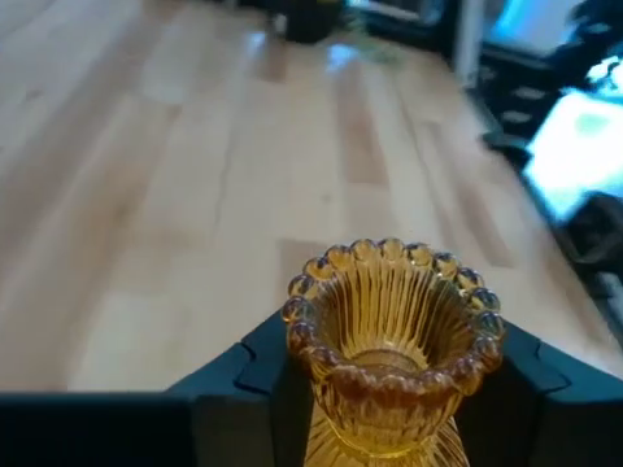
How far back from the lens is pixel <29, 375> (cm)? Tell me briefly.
The camera's distance to pixel <29, 375> comes out to 19.7 cm.
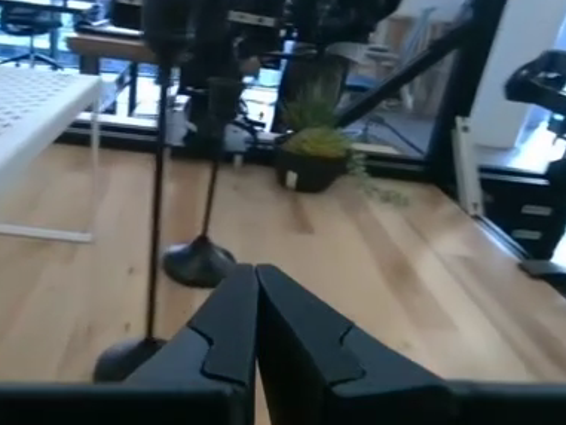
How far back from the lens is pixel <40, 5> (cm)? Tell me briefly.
The camera's distance to pixel <40, 5> comes out to 384.0 cm.
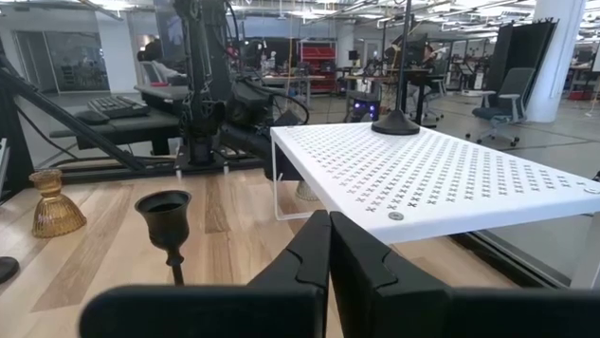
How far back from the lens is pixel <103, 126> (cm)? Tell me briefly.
The camera's distance to pixel <103, 126> comes out to 90.4 cm.
